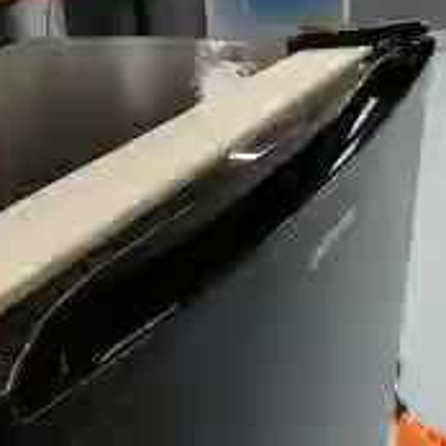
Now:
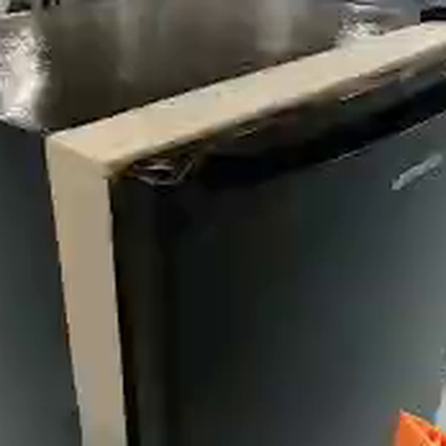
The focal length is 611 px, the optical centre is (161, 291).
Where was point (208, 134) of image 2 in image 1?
[47, 278]
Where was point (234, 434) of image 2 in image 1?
out of view
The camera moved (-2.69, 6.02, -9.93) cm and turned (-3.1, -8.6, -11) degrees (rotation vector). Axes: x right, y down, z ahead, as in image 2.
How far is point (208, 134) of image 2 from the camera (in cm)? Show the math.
In image 1: (47, 278)
Lens distortion: small
Corrected for the turn = (47, 278) rotated by (3.1, 8.6, 11) degrees = (147, 233)
Disparity in y = 233 - 134 = 99 px
Pixels from centre = 233 - 291 = -58 px
Depth = (focal length * move down - pixels from centre * move ahead) / disparity = (611 * 6.02 - (-58) * (-9.93)) / 99 = (3678.22 - 575.94) / 99 = 3102.28 / 99 = 31.3 cm
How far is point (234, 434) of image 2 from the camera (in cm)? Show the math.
In image 1: out of view, so can't triangulate
Depth by eye: about 39.3 cm
